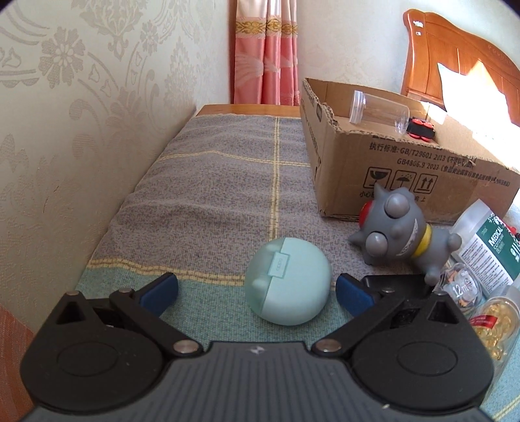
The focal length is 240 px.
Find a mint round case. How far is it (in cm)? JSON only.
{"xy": [289, 281], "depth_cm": 13.0}
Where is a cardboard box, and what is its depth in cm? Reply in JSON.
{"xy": [406, 175], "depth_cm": 16.0}
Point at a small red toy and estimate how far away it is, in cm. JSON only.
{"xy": [419, 128], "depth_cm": 31.1}
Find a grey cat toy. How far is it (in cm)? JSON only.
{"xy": [401, 232], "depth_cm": 13.1}
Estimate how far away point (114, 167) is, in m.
0.197
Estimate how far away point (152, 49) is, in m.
0.221
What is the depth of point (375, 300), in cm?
9.3
